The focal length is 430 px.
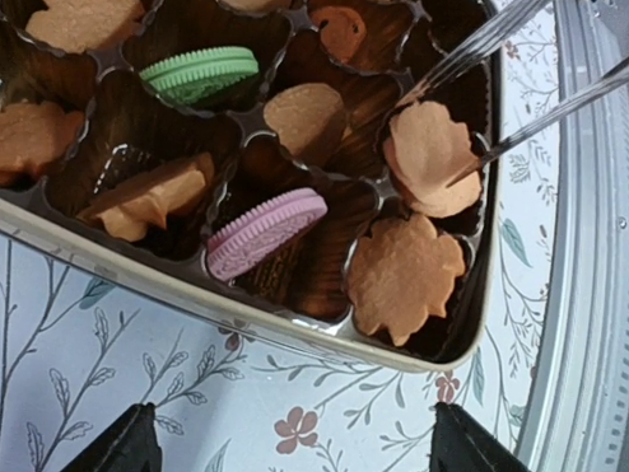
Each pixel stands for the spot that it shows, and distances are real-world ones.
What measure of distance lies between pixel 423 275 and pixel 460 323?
0.021 meters

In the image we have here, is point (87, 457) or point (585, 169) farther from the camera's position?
point (585, 169)

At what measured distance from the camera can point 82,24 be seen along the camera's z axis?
11.2cm

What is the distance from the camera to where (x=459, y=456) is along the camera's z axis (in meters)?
0.079

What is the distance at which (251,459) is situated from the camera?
146 millimetres

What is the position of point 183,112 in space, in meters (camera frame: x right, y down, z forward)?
(-0.036, -0.034, 0.112)

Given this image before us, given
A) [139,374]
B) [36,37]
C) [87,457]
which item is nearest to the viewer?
[87,457]

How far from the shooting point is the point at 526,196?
0.802ft

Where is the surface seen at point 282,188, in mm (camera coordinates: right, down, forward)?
(-10, -14, 132)

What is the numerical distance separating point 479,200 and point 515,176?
0.119m

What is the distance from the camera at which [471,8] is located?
0.175 m

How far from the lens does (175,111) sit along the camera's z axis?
112mm

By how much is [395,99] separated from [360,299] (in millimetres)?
69

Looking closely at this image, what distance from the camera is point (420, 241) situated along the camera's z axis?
5.27 inches

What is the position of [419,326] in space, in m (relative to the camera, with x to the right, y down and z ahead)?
(0.030, 0.026, 0.121)

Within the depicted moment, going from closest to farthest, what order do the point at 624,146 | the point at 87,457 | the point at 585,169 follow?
the point at 87,457
the point at 585,169
the point at 624,146

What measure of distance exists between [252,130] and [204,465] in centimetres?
11.6

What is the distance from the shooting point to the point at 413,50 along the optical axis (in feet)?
0.520

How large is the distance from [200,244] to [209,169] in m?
0.026

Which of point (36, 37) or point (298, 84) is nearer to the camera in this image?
point (36, 37)

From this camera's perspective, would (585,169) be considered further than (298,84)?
Yes

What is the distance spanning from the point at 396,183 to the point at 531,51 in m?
0.251

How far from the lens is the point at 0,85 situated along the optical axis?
10.5 centimetres
